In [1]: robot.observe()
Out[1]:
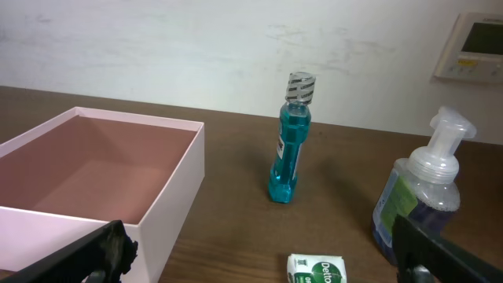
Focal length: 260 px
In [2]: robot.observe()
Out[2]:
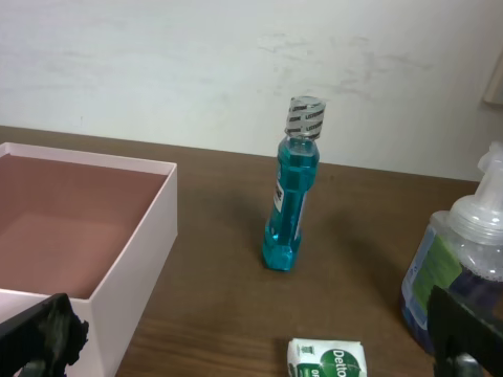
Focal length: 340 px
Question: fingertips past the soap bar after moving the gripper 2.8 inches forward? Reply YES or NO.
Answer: NO

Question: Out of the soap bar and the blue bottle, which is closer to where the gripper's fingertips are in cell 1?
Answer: the soap bar

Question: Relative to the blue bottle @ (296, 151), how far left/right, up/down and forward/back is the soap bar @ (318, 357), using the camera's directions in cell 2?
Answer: right: 0.2 inches, then down: 6.0 inches, then back: 2.3 inches

